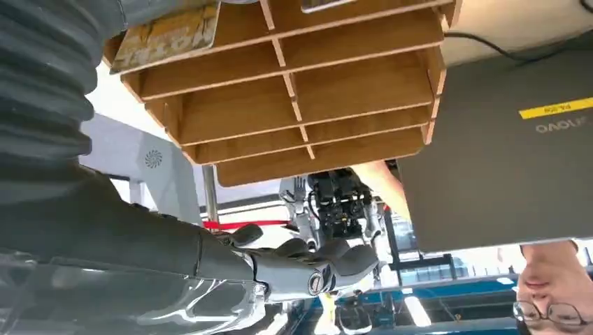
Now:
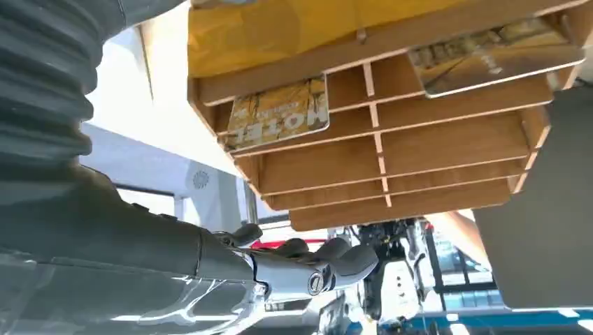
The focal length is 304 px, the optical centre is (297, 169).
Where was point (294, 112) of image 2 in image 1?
[183, 35]
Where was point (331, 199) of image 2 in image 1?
[254, 150]
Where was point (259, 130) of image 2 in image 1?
[146, 54]
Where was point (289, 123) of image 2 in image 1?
[176, 45]
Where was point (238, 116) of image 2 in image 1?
[129, 42]
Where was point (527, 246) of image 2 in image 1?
[442, 197]
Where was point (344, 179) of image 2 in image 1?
[262, 126]
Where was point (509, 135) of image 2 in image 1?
[416, 83]
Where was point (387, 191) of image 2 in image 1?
[307, 141]
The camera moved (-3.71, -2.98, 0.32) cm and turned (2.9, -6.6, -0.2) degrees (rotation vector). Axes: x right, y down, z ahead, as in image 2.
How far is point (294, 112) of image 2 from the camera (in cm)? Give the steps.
In image 1: (183, 35)
Lens distortion: small
With the camera's turn undone = (183, 35) rotated by (-2.9, 6.6, 0.2) degrees = (224, 57)
Shift in x = 224 - 294 = -70 px
Pixels from centre = 224 - 297 = -73 px
Depth = (focal length × move right - pixels from centre × move ahead) / shift = (304 × (-3.71) - (-73) × 0.32) / (-70) = (-1127.84 - (-23.36)) / (-70) = -1104.48 / (-70) = 15.8 cm
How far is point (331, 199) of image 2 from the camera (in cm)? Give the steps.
In image 1: (254, 150)
Lens distortion: small
With the camera's turn undone = (254, 150) rotated by (-2.9, 6.6, 0.2) degrees = (289, 165)
Shift in x = 289 - 331 = -42 px
Pixels from centre = 289 - 297 = -8 px
Depth = (focal length × move right - pixels from centre × move ahead) / shift = (304 × (-3.71) - (-8) × 0.32) / (-42) = (-1127.84 - (-2.56)) / (-42) = -1125.28 / (-42) = 26.8 cm
